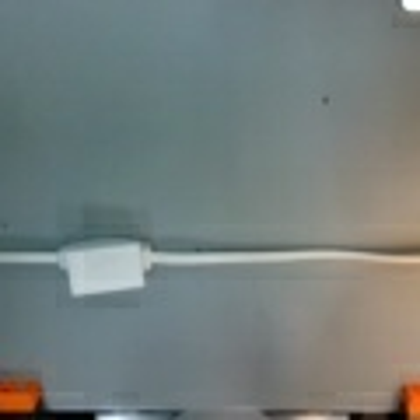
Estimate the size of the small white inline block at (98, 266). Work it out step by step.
Actual size ≈ 4.8 cm
Endpoints: (68, 270), (148, 261)
Apparent size = √((148 − 68)² + (270 − 261)²) = 81 px
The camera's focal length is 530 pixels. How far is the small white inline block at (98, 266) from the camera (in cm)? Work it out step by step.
Distance = focal length × actual size / apparent size = 530 × 4.8 / 81 = 31.4 cm
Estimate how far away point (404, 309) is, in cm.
35.9
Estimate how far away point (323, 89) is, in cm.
31.1
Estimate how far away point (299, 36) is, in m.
0.301
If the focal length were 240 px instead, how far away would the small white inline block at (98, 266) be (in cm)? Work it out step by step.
Distance = focal length × actual size / apparent size = 240 × 4.8 / 81 = 14.2 cm
